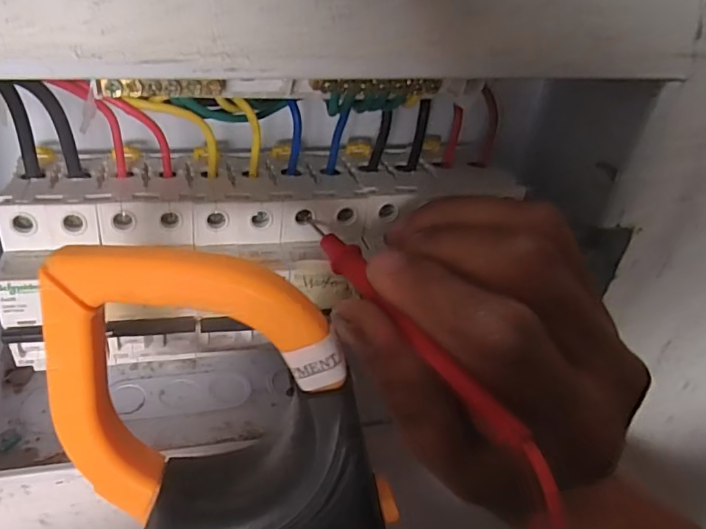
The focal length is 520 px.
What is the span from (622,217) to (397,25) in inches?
5.37

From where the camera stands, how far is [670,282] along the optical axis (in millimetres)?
280

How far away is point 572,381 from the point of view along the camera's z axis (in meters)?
0.166

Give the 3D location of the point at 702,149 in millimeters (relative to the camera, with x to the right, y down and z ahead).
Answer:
(136, -47, 237)

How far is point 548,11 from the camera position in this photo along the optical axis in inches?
7.08

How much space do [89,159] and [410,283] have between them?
0.483 ft

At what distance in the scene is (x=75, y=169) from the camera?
0.191m

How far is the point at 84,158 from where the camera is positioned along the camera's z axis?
209 millimetres

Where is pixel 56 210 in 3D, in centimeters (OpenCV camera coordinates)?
(-11.1, -2.0, 17.8)

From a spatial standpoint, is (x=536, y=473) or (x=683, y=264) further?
(x=683, y=264)

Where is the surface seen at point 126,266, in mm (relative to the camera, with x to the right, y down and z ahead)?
(-57, 1, 123)

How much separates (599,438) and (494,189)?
11.1cm

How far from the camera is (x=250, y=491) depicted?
14.1 centimetres

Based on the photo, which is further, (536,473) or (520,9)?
(520,9)

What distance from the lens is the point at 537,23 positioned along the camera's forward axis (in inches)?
7.10

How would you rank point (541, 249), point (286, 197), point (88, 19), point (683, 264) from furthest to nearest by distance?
point (683, 264) → point (286, 197) → point (541, 249) → point (88, 19)

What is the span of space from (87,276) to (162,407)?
0.575 feet

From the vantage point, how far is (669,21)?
7.78 inches

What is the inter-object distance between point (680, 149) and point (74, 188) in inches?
9.51

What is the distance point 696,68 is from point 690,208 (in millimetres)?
67

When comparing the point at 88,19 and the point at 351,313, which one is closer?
the point at 88,19

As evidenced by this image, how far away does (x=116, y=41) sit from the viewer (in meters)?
0.140

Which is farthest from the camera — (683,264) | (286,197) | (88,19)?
(683,264)
